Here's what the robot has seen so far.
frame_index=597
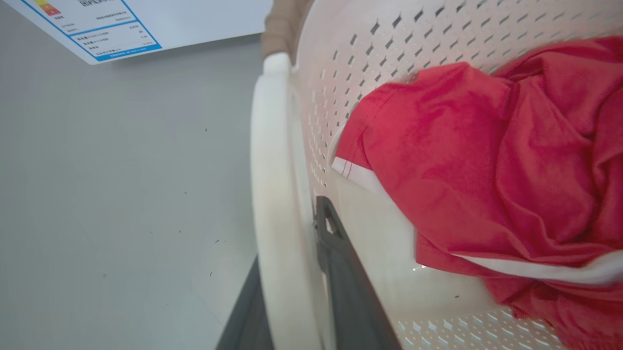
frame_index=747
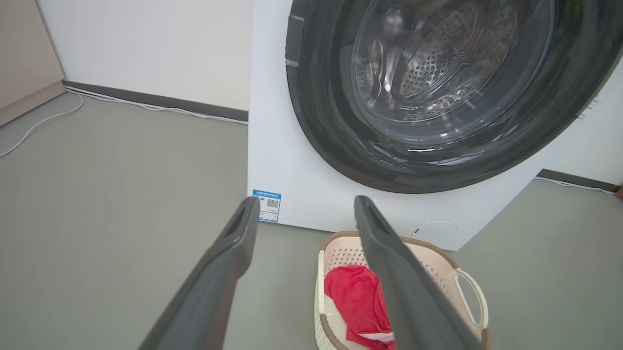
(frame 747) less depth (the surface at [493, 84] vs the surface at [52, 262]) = surface at [493, 84]
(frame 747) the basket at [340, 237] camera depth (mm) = 506
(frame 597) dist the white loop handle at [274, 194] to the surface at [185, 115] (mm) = 214
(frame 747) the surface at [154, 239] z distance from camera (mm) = 596
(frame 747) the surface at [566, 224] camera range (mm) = 849
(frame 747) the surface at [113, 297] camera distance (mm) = 487
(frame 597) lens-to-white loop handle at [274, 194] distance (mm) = 58
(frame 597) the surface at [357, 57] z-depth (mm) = 142
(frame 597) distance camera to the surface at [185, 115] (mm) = 231
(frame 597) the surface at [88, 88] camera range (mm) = 236
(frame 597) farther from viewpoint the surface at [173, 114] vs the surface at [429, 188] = surface at [173, 114]
